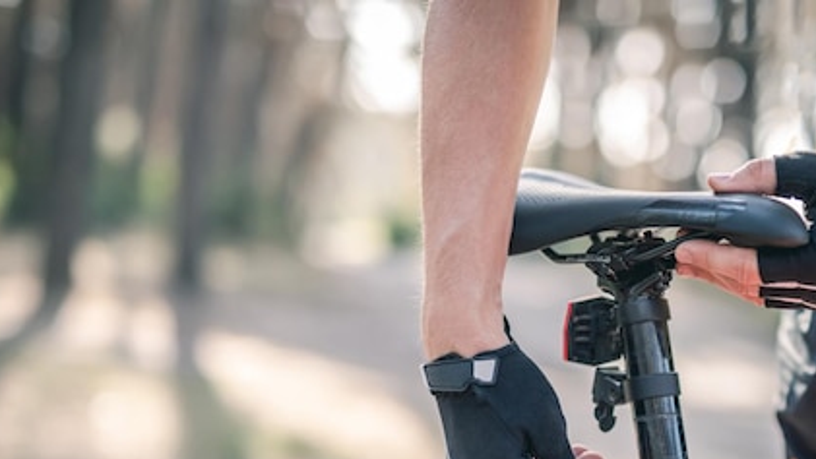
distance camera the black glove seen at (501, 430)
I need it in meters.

About 1.237 meters.

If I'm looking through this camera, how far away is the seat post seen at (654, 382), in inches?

About 49.8 inches.

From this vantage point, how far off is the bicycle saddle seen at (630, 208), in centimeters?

About 122.5 centimeters.

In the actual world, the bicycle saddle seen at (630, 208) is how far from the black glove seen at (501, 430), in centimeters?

About 17.5 centimeters.

